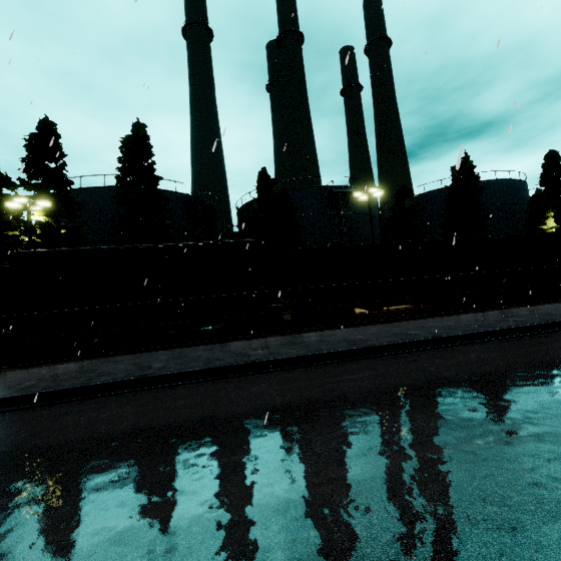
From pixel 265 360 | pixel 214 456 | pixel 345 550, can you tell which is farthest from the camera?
pixel 265 360

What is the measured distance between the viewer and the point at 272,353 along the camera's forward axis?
10.4 m

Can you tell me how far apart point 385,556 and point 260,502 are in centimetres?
128

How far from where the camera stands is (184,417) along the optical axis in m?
5.99

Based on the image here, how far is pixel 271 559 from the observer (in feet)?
8.35

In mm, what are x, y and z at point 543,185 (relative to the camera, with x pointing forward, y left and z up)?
(44617, -37377, 13388)

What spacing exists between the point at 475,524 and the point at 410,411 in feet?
8.43

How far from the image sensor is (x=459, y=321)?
14.1 metres

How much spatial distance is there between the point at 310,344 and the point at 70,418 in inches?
287

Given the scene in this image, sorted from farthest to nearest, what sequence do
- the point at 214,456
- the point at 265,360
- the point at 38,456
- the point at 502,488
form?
1. the point at 265,360
2. the point at 38,456
3. the point at 214,456
4. the point at 502,488

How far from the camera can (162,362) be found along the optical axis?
10766mm

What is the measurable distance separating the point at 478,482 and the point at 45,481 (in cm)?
505

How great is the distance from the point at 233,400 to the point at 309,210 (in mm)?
29773

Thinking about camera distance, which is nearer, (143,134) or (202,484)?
(202,484)

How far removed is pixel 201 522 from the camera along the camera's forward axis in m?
3.06

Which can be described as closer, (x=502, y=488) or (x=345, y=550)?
(x=345, y=550)

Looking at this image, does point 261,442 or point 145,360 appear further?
point 145,360

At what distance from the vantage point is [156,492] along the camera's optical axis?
3635 millimetres

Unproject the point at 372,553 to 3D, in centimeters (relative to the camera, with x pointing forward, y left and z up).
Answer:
(250, -71, -210)

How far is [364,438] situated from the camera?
14.5 feet

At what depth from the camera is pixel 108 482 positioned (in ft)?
13.0

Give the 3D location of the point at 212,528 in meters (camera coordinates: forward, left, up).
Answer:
(2.96, 0.61, -2.24)

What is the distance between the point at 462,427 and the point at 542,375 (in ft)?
10.9
